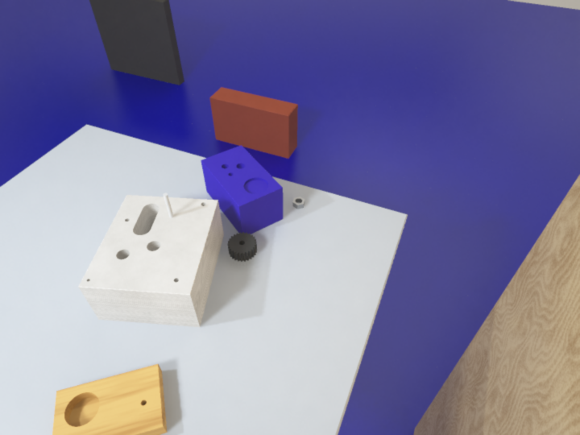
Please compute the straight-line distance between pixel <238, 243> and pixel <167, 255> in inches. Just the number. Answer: 5
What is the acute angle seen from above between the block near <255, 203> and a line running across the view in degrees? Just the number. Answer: 56
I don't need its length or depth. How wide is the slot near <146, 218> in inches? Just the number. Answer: 1
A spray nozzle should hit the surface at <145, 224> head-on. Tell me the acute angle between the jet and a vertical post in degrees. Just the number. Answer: 90
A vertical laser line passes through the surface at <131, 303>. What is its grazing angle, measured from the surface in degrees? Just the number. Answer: 0
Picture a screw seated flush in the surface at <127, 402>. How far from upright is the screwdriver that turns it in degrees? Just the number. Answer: 0
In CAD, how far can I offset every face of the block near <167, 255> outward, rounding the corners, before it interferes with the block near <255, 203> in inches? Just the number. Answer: 1
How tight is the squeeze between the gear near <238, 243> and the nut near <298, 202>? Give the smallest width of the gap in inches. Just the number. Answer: 4
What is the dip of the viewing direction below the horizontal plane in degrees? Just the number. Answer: 46
